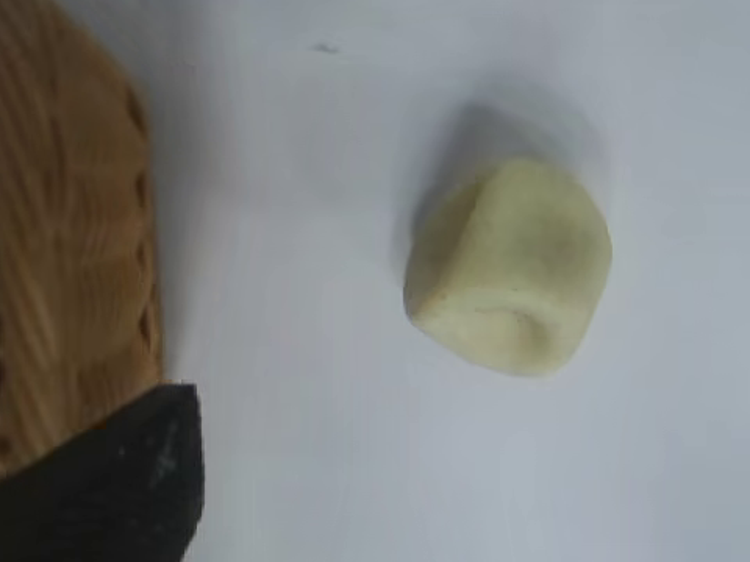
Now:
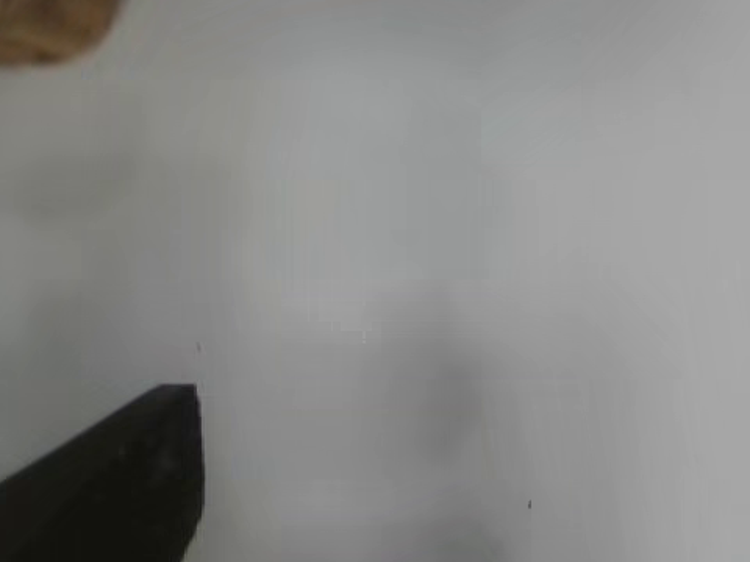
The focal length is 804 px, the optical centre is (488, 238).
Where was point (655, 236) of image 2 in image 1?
out of view
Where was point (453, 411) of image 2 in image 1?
out of view
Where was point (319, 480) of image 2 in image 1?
out of view
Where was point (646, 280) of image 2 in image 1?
out of view
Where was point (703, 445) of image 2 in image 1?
out of view
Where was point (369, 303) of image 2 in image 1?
out of view
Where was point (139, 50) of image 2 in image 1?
[247, 503]
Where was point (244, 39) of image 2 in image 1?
[369, 492]
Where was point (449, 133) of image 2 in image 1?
out of view
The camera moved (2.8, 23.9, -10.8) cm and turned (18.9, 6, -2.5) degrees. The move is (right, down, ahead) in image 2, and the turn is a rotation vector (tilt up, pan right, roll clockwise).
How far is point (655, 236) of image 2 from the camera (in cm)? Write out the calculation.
In image 1: out of view, so can't triangulate
Depth by eye ≈ 31.7 cm
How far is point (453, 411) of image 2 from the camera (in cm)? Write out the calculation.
In image 1: out of view, so can't triangulate
Depth by eye ≈ 30.9 cm
